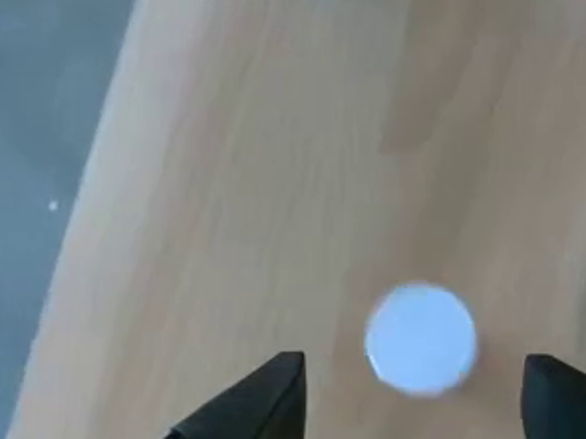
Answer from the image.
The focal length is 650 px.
farther item, point (378,245) vs point (104,193): point (104,193)
range offset point (54,138) behind point (195,163): 122.9 cm
sensor-to-point (378,60) distance: 24.4 cm
